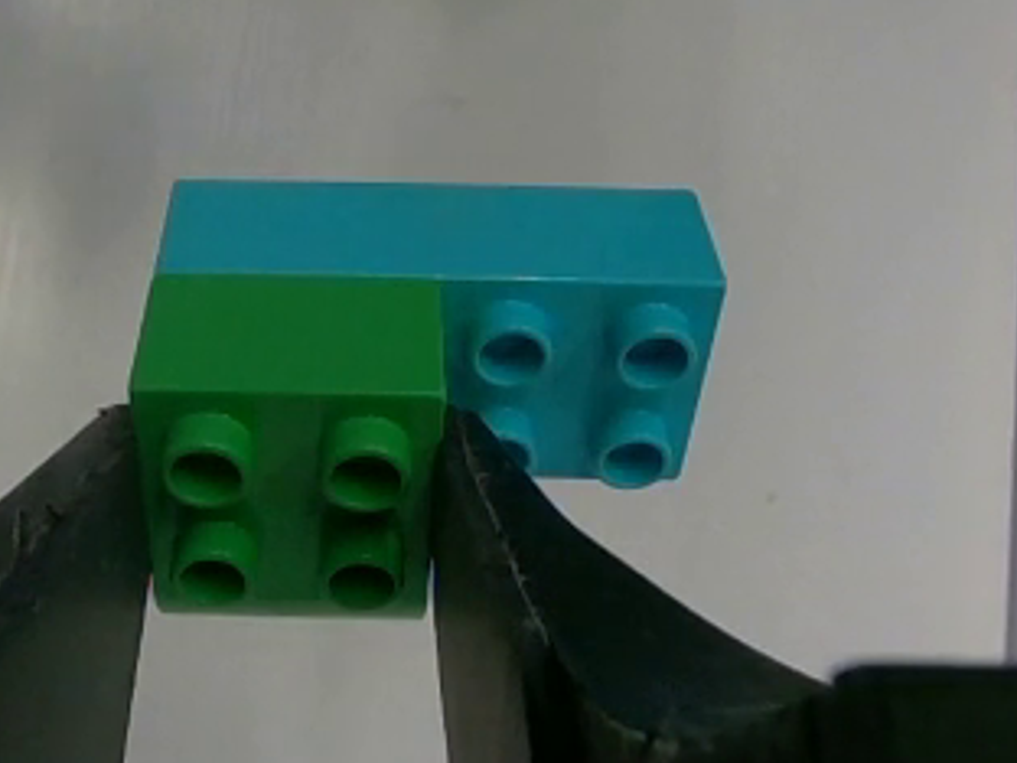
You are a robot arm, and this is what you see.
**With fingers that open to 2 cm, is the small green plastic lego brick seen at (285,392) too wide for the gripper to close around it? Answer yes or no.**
Yes

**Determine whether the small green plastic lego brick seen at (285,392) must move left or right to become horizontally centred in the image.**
Right

